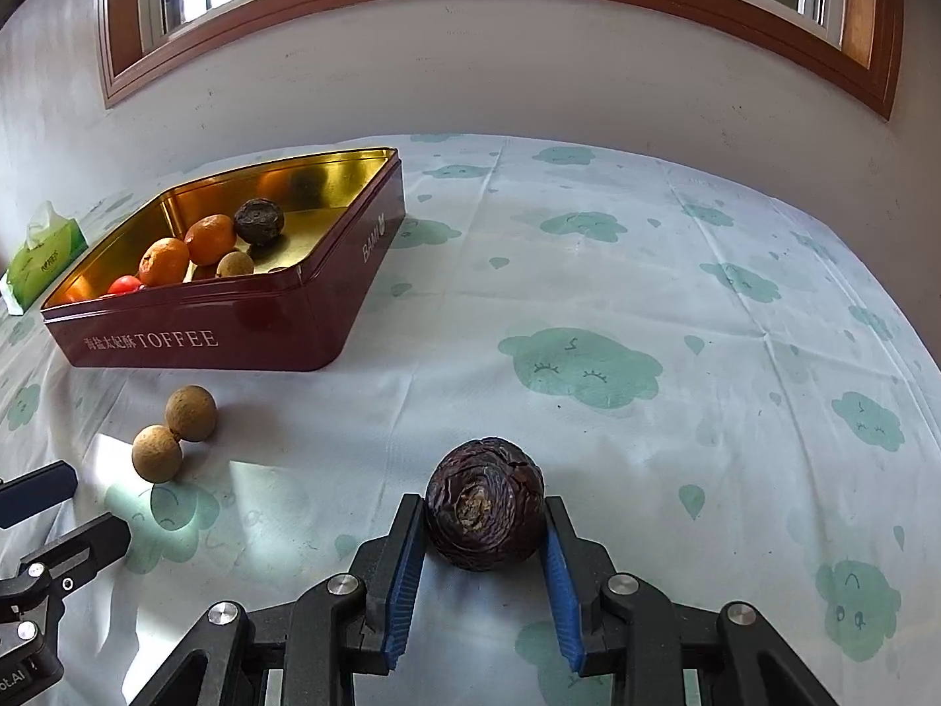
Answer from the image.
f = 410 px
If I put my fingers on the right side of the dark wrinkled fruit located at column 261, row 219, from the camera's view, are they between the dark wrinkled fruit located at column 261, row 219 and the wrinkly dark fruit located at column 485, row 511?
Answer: yes
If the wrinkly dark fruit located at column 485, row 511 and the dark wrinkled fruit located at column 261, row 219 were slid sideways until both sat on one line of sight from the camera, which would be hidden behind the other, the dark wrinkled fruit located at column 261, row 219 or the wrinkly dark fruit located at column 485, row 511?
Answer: the dark wrinkled fruit
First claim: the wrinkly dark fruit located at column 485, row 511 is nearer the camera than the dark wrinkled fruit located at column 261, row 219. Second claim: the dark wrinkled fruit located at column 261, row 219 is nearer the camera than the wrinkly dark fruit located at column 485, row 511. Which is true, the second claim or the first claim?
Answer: the first claim
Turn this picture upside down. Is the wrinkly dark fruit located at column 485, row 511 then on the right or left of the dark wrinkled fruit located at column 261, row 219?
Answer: left
